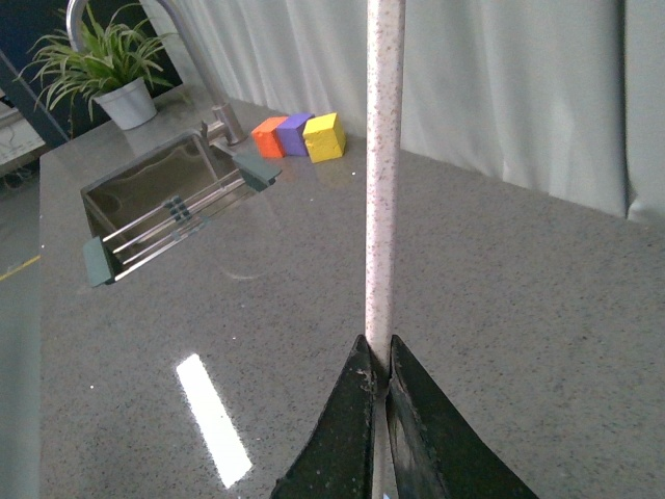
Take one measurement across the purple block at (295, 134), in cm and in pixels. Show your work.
Real size ≈ 7.9 cm
Opposite edges: (295, 114), (295, 155)
Size in the image = 155 − 114 = 41 px
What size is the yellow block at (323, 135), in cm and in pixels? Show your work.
Real size ≈ 8.1 cm
Opposite edges: (318, 116), (330, 158)
Size in the image = √((330 − 318)² + (158 − 116)²) = 44 px
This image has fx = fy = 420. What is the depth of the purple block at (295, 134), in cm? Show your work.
Distance = focal length × real size ÷ size in the image = 420 × 7.9 ÷ 41 = 80.9 cm
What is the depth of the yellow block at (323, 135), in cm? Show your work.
Distance = focal length × real size ÷ size in the image = 420 × 8.1 ÷ 44 = 77.3 cm
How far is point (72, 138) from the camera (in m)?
1.568
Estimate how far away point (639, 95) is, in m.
0.332
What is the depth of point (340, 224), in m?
0.601
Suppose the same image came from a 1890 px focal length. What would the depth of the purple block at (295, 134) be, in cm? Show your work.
Distance = focal length × real size ÷ size in the image = 1890 × 7.9 ÷ 41 = 364.2 cm
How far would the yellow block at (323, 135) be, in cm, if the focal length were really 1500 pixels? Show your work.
Distance = focal length × real size ÷ size in the image = 1500 × 8.1 ÷ 44 = 276.1 cm
